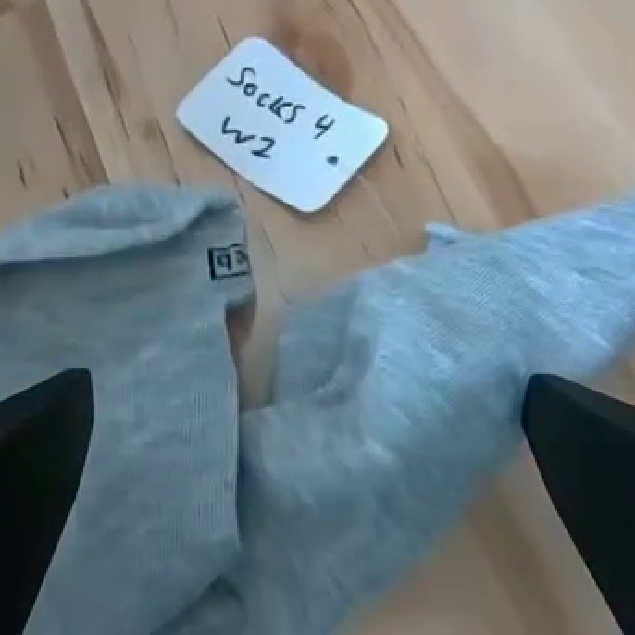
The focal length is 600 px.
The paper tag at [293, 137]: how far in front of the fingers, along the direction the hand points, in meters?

0.073 m.

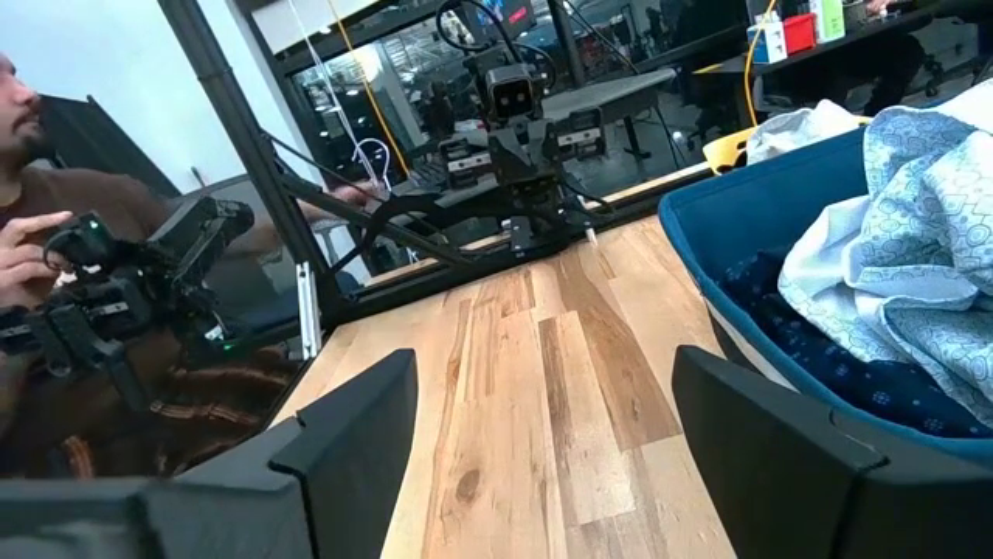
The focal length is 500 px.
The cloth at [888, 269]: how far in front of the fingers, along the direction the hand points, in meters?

0.117 m.

